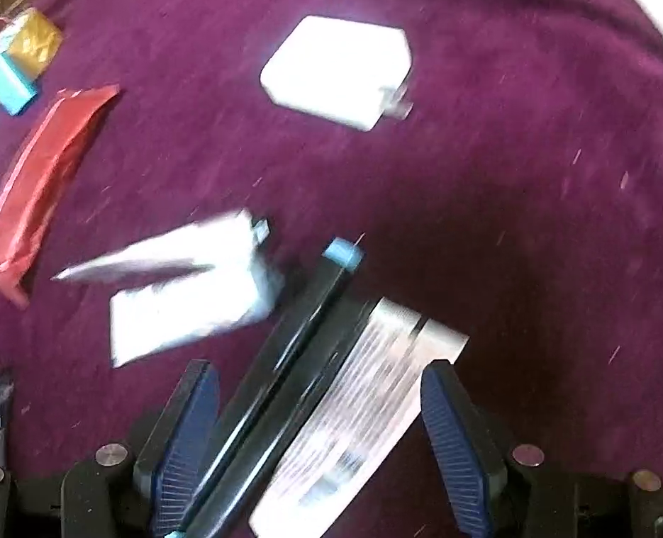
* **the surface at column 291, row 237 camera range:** 19.5 cm
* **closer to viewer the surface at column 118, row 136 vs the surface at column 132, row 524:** the surface at column 132, row 524
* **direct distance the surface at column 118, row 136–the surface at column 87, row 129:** 2.7 cm
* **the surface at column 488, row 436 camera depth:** 8.2 cm
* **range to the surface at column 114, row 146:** 26.0 cm
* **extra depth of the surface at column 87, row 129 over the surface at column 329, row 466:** 11.7 cm
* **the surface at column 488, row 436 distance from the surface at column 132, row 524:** 7.1 cm
